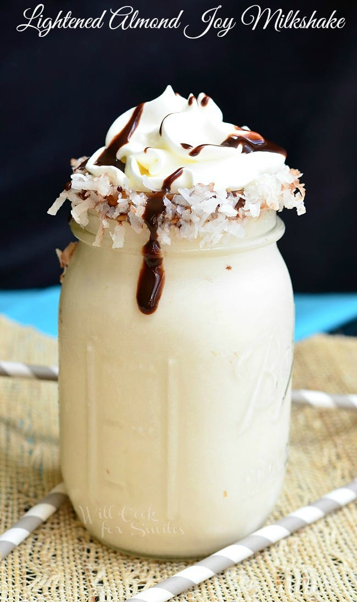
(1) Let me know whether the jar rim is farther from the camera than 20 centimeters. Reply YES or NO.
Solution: YES
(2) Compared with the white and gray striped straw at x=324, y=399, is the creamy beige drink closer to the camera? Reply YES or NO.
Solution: YES
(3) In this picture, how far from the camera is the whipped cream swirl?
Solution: The whipped cream swirl sits about 40.9 centimeters away.
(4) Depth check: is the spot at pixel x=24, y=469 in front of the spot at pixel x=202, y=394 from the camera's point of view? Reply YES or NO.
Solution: NO
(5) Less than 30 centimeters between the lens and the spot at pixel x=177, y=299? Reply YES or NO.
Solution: NO
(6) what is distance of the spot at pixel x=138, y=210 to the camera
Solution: Roughly 39.7 centimeters.
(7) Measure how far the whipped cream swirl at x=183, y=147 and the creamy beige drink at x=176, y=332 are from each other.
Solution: My estimate is 6.3 centimeters.
